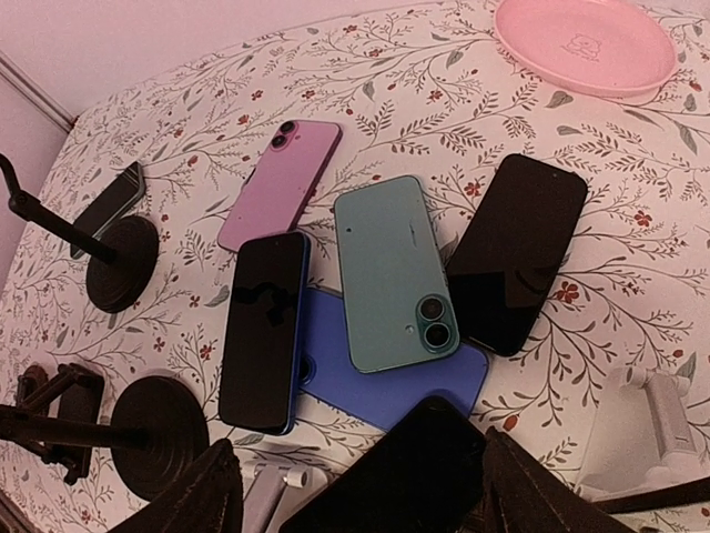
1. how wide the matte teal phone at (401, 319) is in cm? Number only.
6.9
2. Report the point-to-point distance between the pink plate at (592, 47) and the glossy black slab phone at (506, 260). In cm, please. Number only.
27.1
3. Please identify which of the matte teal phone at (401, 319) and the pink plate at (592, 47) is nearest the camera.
matte teal phone
